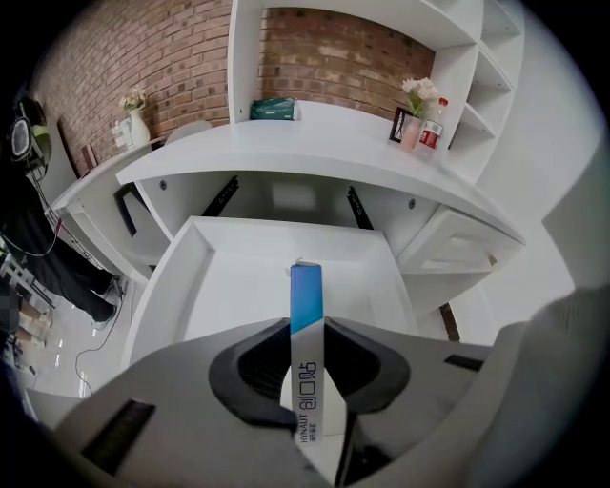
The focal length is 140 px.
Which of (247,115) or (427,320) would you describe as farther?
(427,320)

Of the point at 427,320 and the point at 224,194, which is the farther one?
the point at 427,320

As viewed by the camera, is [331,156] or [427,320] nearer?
[331,156]

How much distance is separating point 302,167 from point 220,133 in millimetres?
190

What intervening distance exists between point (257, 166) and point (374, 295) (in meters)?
0.252

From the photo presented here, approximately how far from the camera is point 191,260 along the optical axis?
210 mm

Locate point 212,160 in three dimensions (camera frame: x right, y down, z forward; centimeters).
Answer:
(-7.6, -6.8, 9.7)

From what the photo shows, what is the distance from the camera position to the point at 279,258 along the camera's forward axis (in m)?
0.274

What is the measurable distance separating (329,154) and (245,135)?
12.6cm

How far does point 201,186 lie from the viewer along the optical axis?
256 millimetres

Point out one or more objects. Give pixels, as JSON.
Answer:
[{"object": "bottle", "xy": [434, 130]}, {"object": "brick wall", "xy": [324, 57]}]

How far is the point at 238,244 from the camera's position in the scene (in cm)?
25.1

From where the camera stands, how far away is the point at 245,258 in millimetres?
265

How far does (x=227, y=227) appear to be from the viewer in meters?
0.221

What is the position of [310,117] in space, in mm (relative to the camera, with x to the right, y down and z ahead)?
(23, -515, 478)

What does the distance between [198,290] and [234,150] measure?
23.3 centimetres

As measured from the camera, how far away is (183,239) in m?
0.190

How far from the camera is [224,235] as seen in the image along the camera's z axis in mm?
235
